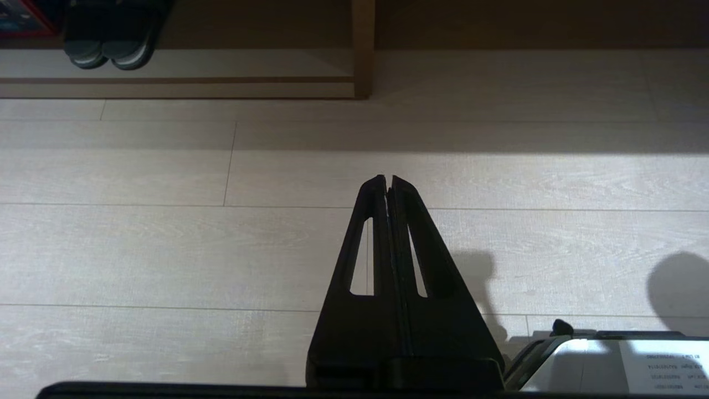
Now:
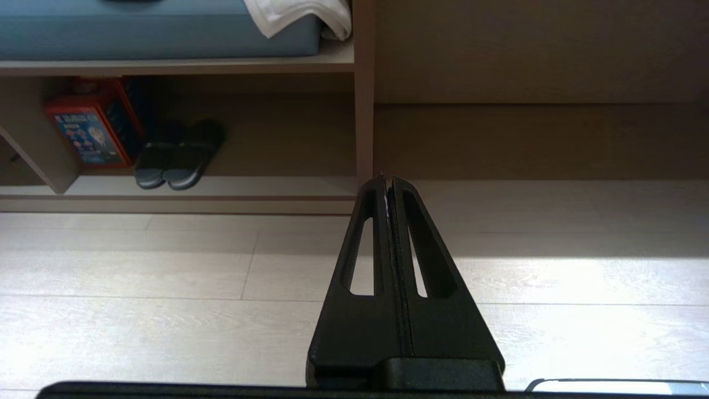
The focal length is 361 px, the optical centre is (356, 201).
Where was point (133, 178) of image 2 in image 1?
[64, 54]
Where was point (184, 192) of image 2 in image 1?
[136, 73]
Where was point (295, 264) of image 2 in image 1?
[282, 163]
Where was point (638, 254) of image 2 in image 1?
[687, 150]
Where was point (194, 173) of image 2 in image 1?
[142, 46]
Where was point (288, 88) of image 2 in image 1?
out of view
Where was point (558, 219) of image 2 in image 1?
[598, 104]
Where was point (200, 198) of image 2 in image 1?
[157, 80]
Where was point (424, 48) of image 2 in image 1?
out of view
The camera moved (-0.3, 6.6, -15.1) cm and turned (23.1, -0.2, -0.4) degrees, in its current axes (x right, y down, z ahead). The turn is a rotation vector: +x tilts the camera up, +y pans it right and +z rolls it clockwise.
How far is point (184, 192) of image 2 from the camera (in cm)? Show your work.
Same point in image 1: (136, 73)
Lens distortion: small
With the camera's turn undone = (136, 73) rotated by (-23.1, 0.2, 0.4) degrees = (150, 222)
Shift in x = 150 − 184 = -34 px
Pixels from centre = 150 − 356 = -206 px
Depth = (focal length × move right − pixels from centre × move ahead) ÷ shift = (361 × (-0.3) − (-206) × (-15.1)) ÷ (-34) = (-108.3 − 3110.6) ÷ (-34) = -3218.9 ÷ (-34) = 94.7 cm
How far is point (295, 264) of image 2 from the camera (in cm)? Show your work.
Same point in image 1: (282, 163)
Lens distortion: small
With the camera's turn undone = (282, 163) rotated by (-23.1, 0.2, 0.4) degrees = (280, 311)
Shift in y = 311 − 264 = 47 px
Pixels from centre = 311 − 201 = 110 px
Depth = (focal length × move down − pixels from centre × move ahead) ÷ shift = (361 × 6.6 − 110 × (-15.1)) ÷ 47 = (2382.6 − (-1661)) ÷ 47 = 4043.6 ÷ 47 = 86.0 cm
